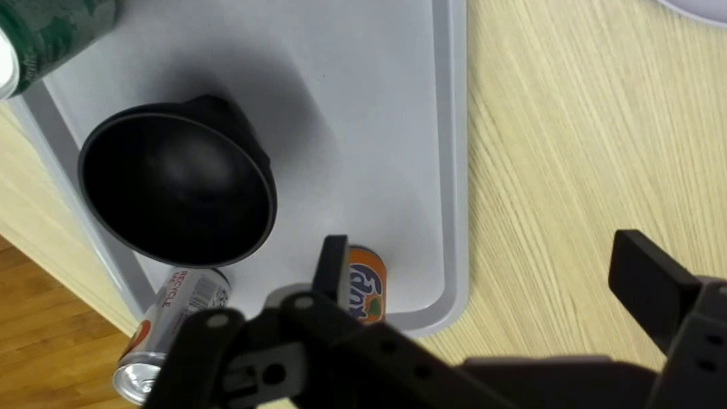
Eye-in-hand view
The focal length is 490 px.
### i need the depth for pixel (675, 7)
274 millimeters

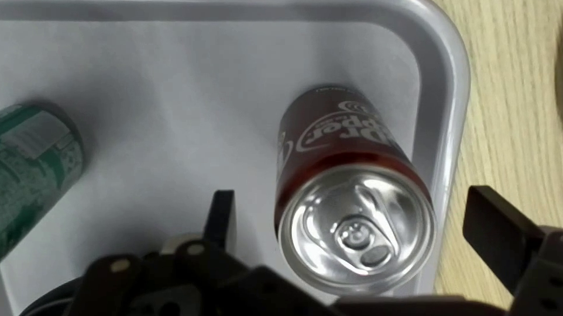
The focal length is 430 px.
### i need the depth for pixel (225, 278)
98 millimeters

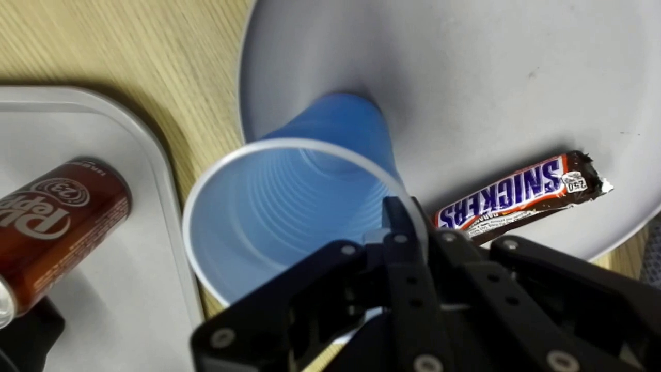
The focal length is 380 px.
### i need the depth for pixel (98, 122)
254 millimeters

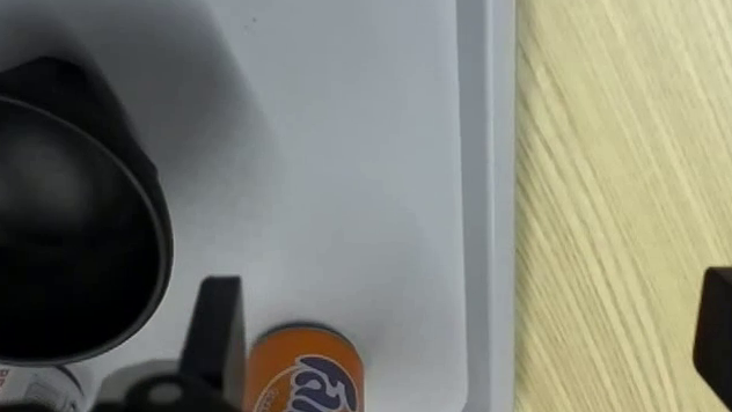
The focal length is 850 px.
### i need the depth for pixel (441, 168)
352 millimeters

